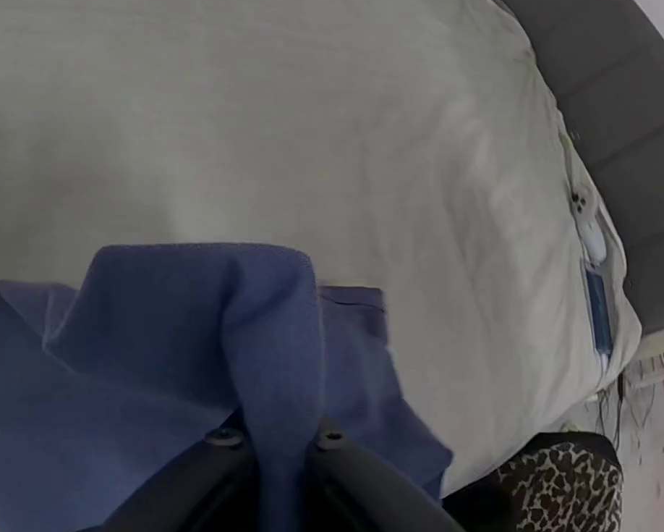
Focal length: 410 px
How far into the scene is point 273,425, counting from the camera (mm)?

98 millimeters

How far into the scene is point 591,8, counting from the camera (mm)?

634 millimeters

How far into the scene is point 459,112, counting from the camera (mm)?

507 millimeters

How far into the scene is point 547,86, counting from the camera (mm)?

745 millimeters

